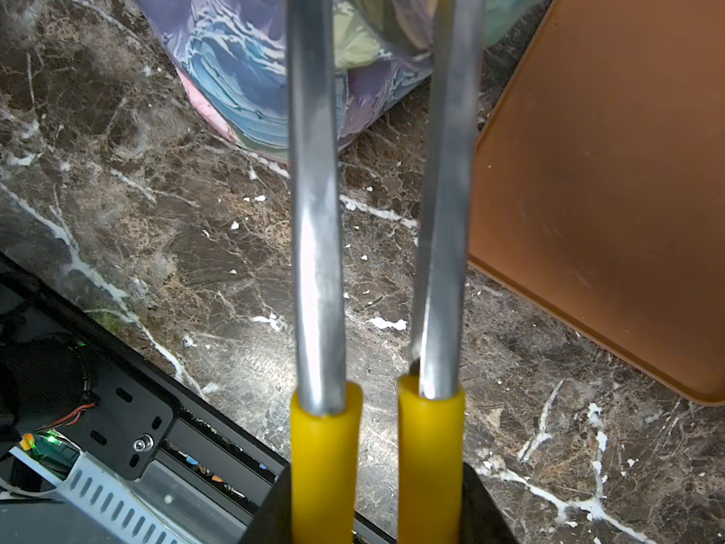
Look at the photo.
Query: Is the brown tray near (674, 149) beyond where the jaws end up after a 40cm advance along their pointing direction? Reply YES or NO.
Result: NO
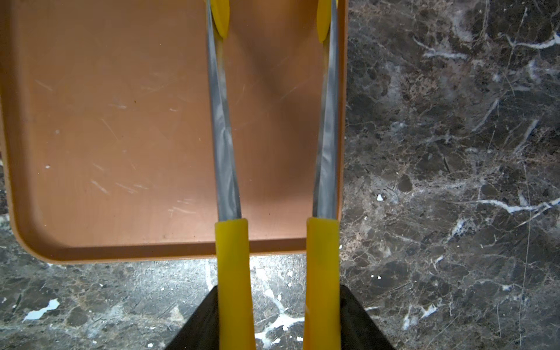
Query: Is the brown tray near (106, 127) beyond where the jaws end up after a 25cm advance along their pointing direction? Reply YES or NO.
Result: NO
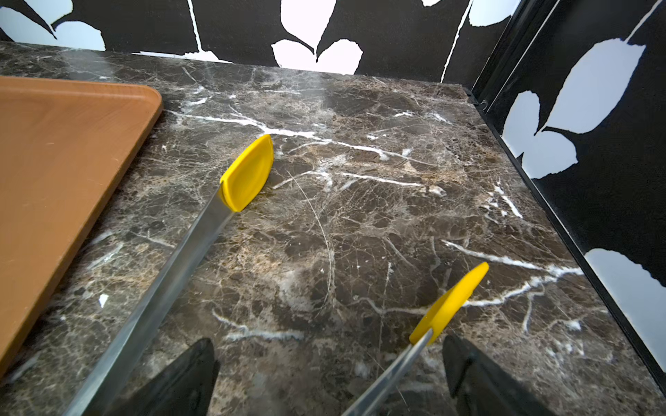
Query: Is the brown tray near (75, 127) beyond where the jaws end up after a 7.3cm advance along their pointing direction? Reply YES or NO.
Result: YES
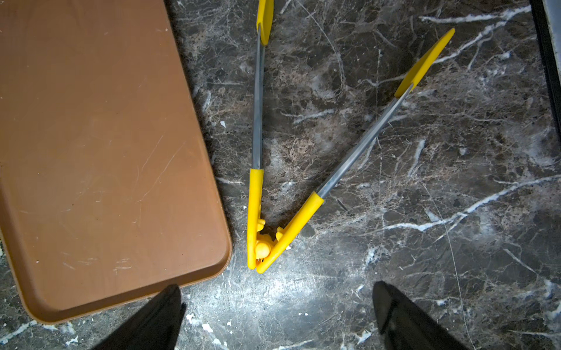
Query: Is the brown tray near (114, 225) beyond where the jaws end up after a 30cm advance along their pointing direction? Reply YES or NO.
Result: NO
